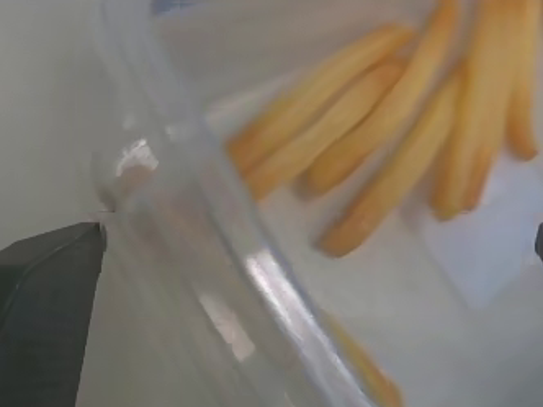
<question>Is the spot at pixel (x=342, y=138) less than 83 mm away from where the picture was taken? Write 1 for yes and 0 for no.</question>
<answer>0</answer>
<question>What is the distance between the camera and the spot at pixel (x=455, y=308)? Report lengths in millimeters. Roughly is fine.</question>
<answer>151</answer>
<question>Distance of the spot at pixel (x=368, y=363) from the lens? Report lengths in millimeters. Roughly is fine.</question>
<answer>140</answer>
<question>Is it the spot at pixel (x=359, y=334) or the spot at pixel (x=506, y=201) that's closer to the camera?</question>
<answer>spot at pixel (x=359, y=334)</answer>
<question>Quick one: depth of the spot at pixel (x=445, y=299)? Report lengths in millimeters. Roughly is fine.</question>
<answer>150</answer>
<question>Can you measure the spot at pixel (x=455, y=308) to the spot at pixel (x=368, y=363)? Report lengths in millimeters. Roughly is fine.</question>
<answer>26</answer>
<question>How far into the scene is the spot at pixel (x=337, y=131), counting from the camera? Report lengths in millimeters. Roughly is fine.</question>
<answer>150</answer>
